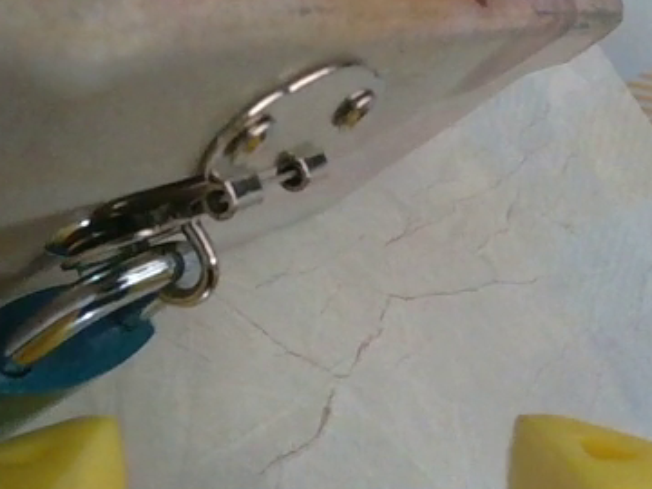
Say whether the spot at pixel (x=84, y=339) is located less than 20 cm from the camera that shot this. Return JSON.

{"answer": true}

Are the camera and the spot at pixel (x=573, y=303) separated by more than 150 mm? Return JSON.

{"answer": true}

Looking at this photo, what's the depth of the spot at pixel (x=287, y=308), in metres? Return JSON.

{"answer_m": 0.162}

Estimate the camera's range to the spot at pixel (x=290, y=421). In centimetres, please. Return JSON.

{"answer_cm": 14.8}

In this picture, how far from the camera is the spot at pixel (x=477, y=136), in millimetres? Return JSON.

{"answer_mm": 280}

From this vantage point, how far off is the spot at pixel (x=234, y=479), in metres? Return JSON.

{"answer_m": 0.132}

